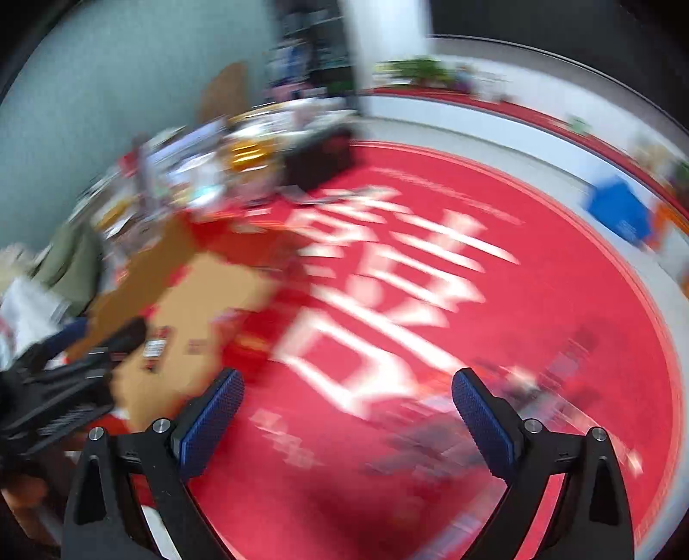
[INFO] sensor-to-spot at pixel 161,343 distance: 28.9 cm.
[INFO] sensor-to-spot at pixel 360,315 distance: 26.9 cm.
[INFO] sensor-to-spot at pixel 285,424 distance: 21.3 cm.
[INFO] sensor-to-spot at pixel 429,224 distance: 33.4 cm.
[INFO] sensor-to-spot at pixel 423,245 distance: 31.2 cm.
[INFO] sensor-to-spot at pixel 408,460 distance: 17.9 cm.
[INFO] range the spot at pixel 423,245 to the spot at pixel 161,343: 36.5 cm.
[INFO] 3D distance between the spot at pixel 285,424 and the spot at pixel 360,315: 13.0 cm.
